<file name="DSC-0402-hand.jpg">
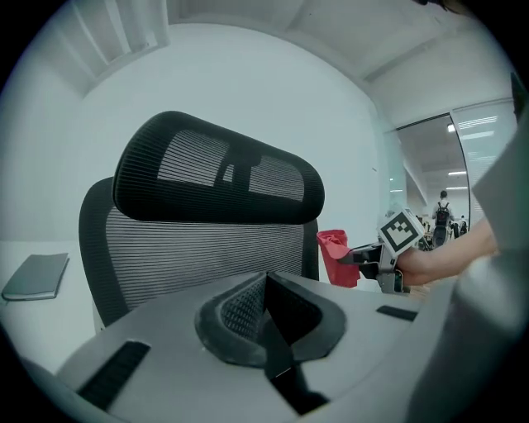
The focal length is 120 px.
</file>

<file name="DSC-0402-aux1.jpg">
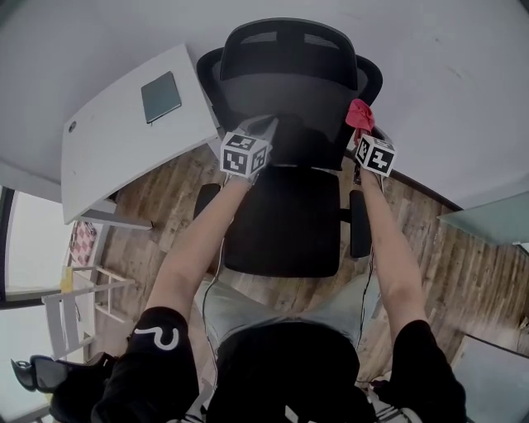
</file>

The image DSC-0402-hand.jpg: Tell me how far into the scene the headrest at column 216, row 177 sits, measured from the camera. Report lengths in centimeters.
18.0 centimeters

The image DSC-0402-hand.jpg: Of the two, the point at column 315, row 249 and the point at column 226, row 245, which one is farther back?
the point at column 315, row 249

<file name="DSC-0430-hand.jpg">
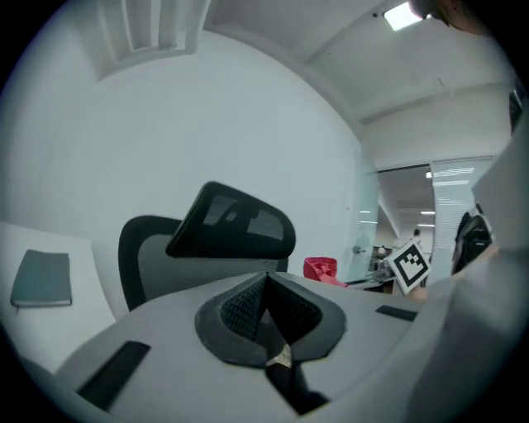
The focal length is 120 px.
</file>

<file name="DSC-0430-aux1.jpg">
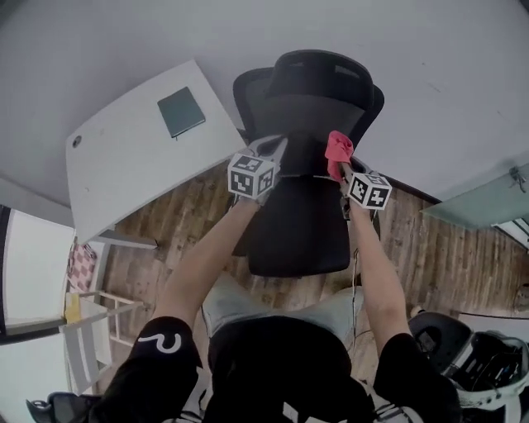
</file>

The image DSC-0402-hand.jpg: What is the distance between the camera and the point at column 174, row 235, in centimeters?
16.7 centimeters

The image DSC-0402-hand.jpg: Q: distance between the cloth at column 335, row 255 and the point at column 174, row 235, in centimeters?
32.4 centimeters

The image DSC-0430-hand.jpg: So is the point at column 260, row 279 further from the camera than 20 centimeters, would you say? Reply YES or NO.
NO

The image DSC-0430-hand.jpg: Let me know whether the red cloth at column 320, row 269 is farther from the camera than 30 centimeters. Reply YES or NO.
NO

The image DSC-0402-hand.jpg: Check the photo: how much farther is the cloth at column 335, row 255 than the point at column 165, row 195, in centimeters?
12.8 centimeters

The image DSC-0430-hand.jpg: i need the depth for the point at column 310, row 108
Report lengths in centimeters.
93.1 centimeters

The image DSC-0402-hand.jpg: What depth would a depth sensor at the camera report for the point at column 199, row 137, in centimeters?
15.7 centimeters

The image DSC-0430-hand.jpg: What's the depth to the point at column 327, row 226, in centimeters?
99.6 centimeters

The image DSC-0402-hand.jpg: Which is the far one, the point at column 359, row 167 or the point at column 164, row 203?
the point at column 359, row 167

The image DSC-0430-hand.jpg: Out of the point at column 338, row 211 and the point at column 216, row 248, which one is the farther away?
the point at column 338, row 211

